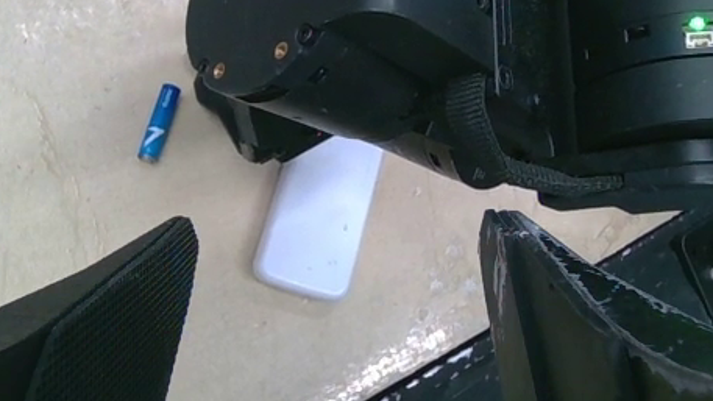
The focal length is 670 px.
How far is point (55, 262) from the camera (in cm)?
32.3
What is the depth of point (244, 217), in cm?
37.0
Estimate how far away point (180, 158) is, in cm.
36.2
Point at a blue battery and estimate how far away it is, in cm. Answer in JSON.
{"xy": [164, 114], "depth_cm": 35.5}
